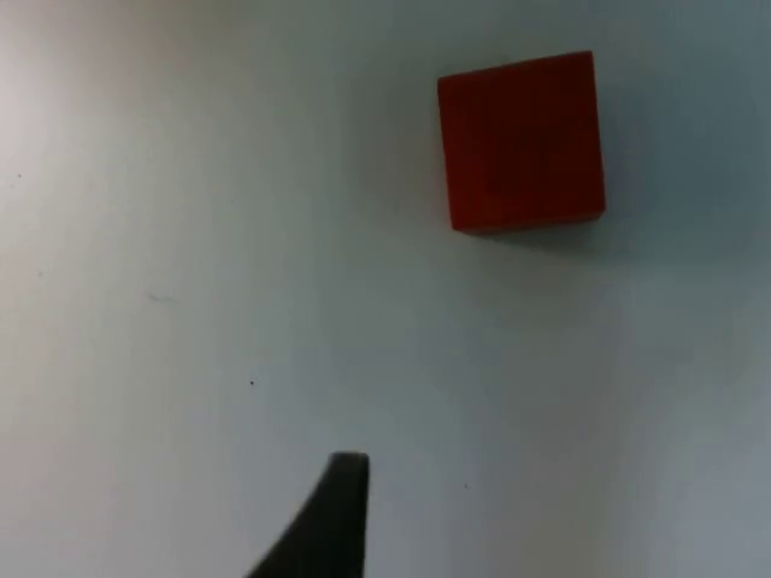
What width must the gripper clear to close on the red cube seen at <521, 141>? 48 mm
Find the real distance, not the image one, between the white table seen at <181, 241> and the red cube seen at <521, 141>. 157 mm
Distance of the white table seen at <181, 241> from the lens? 317 mm
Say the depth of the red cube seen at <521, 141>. 233 mm
